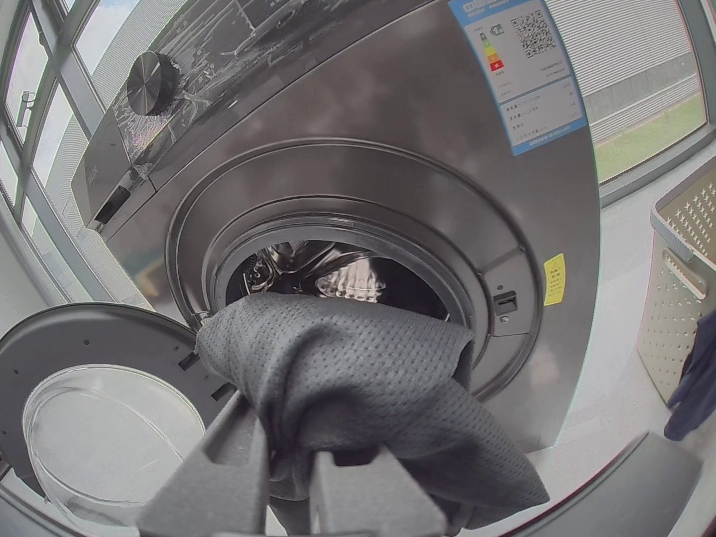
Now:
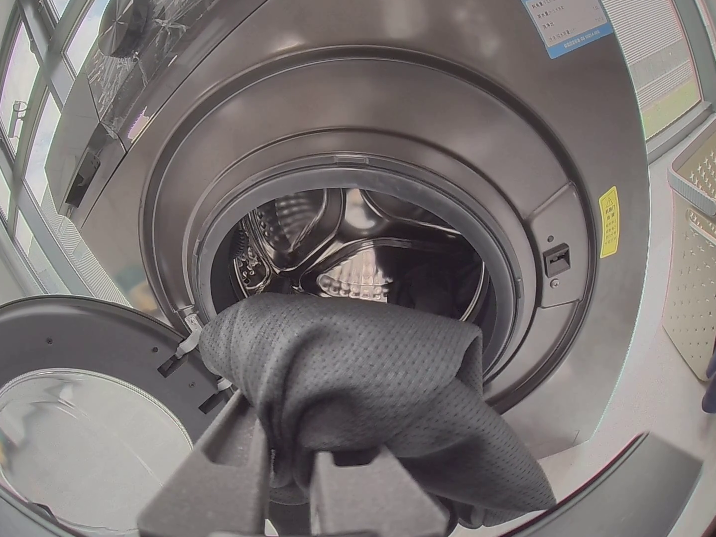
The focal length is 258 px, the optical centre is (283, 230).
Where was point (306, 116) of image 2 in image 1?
[306, 186]
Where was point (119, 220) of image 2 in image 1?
[146, 241]
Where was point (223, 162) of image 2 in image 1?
[239, 210]
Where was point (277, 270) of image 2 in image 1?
[280, 272]
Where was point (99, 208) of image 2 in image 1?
[127, 229]
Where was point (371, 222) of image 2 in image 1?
hidden
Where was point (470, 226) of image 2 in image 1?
[431, 275]
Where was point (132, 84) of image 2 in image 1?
[161, 141]
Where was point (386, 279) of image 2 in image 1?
[379, 284]
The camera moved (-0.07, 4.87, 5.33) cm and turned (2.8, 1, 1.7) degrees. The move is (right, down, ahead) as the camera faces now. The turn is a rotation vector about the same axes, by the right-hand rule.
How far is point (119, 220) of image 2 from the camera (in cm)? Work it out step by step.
In image 1: (146, 241)
Lens distortion: too large to triangulate
Depth ≈ 27.1 cm
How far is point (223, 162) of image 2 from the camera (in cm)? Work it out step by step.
In image 1: (239, 210)
Lens distortion: small
Without the rotation = (239, 210) rotated by (-2.8, -1, -1.7) degrees = (234, 224)
Shift in y = 224 - 162 = 62 px
Pixels from centre = 224 - 230 = -6 px
Depth = (focal length · move down - pixels from centre · move ahead) / shift = (258 · 4.87 - (-6) · 5.33) / 62 = (1256.46 - (-31.98)) / 62 = 1288.44 / 62 = 20.8 cm
